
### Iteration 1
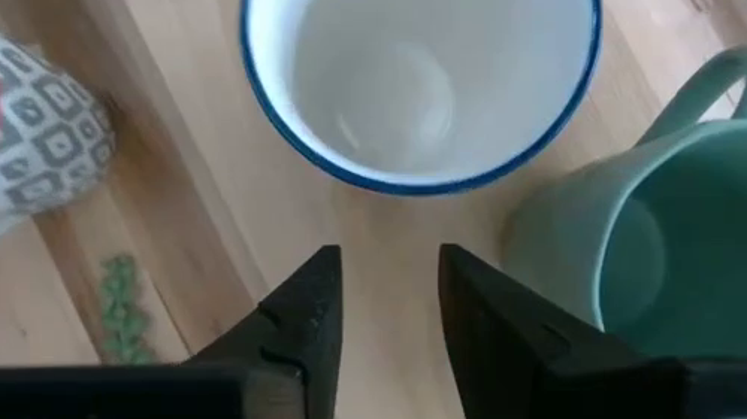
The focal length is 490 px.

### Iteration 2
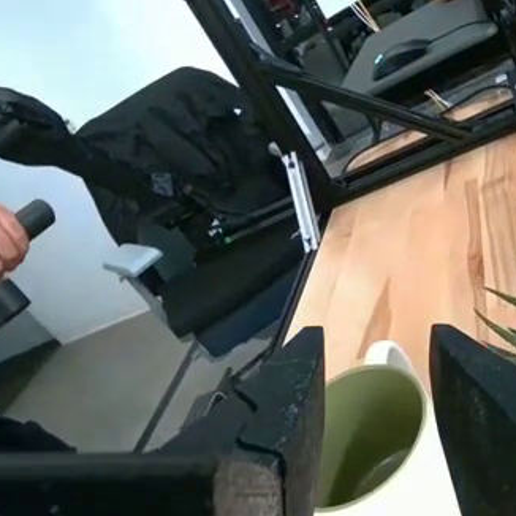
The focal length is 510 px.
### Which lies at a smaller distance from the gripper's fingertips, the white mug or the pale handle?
the white mug

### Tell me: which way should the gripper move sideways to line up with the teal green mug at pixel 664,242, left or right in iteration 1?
right

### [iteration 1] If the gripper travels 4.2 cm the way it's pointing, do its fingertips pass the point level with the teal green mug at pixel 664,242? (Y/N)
N

